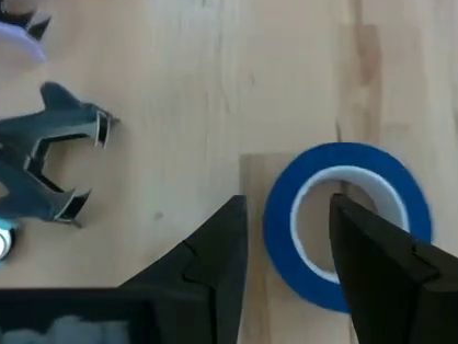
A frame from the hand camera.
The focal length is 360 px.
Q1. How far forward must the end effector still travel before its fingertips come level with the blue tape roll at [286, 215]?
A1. 2.2 cm

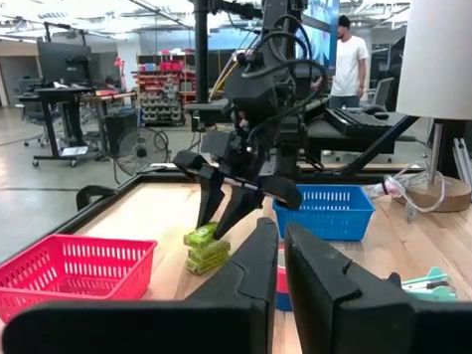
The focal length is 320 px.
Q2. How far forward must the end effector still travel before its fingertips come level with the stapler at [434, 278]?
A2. 22.2 cm

